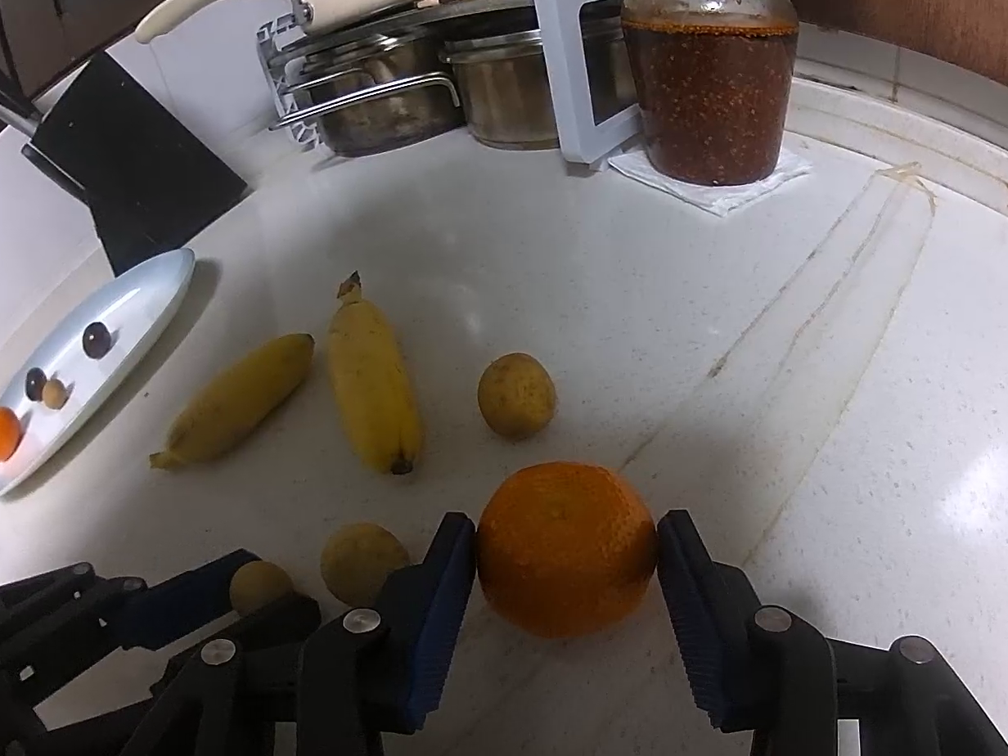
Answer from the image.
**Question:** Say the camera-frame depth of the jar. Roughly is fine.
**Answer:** Depth: 22 cm.

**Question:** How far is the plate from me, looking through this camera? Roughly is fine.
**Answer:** That's 31 cm.

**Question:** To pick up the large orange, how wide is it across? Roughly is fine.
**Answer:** I'd put it at 4 cm.

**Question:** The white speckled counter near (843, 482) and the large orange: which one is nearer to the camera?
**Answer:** Looks like the large orange.

